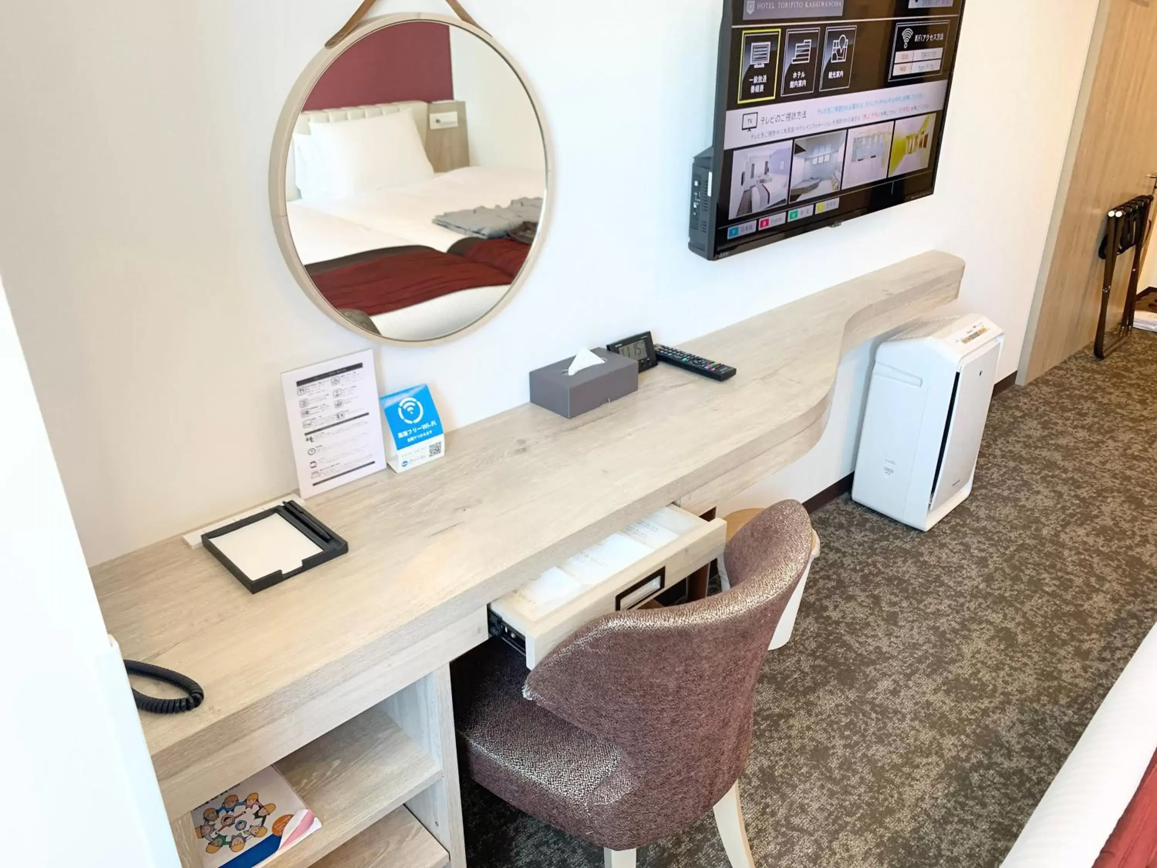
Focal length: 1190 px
1. What's the actual width across the white air purifier?
(A) 0.32 meters
(B) 0.15 meters
(C) 0.68 meters
(D) 0.07 meters
(A) 0.32 meters
2. Could you tell me how long the white information card at pixel <334, 421> is in the real world?
(A) 0.42 meters
(B) 0.10 meters
(C) 0.05 meters
(D) 0.21 meters
(D) 0.21 meters
3. From this photo, how wide is the white information card at pixel <334, 421>?
(A) 0.22 meters
(B) 0.14 meters
(C) 0.06 meters
(D) 0.09 meters
(B) 0.14 meters
4. How big is the white air purifier along its longest side?
(A) 0.56 meters
(B) 1.21 meters
(A) 0.56 meters
